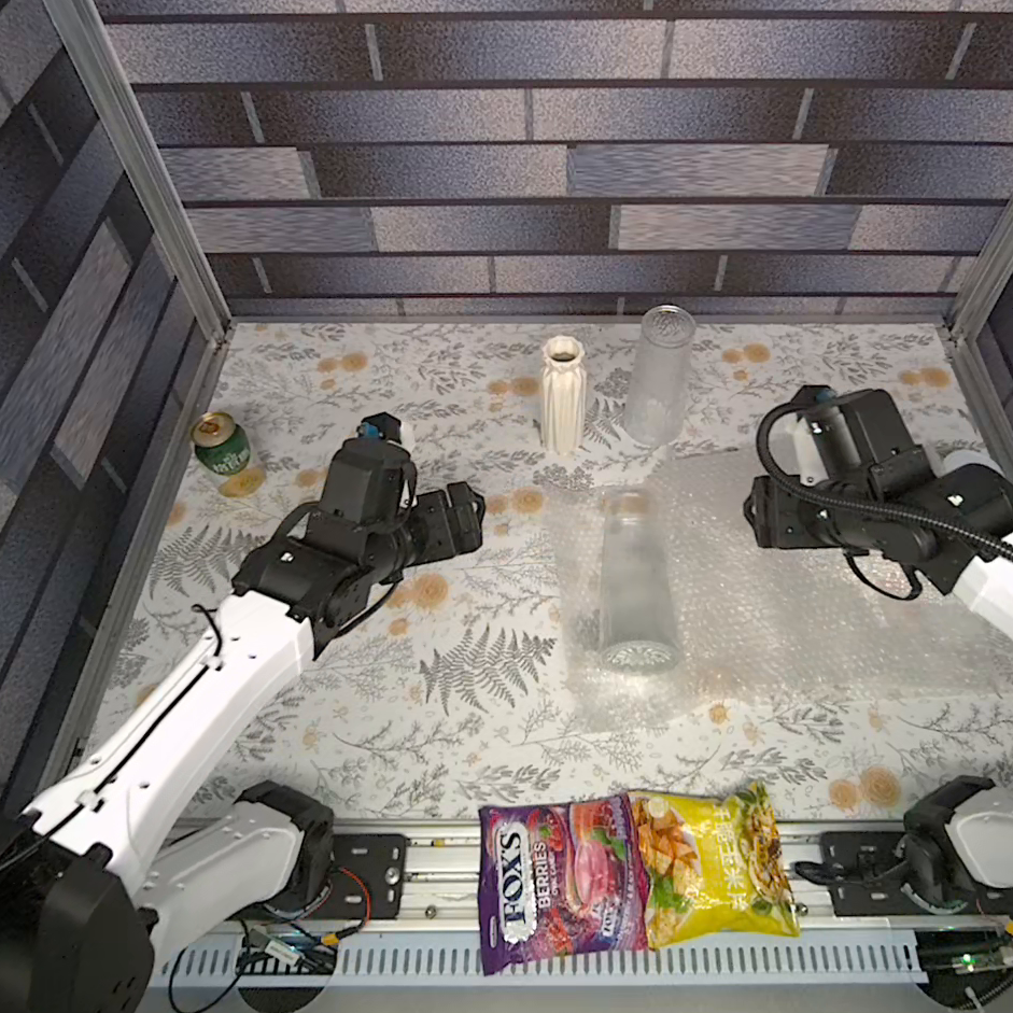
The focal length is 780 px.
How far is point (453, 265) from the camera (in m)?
1.200
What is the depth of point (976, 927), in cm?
75.2
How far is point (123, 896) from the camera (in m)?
0.402
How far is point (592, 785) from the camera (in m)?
0.811
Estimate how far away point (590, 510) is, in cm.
101.7
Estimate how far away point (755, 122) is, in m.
1.025
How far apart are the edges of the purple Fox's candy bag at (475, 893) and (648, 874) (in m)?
0.165
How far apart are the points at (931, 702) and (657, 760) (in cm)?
31.3
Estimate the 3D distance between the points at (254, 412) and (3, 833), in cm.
76.0
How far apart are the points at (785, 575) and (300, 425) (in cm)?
68.7
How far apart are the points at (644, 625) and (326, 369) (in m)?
0.609
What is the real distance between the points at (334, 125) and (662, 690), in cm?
80.6
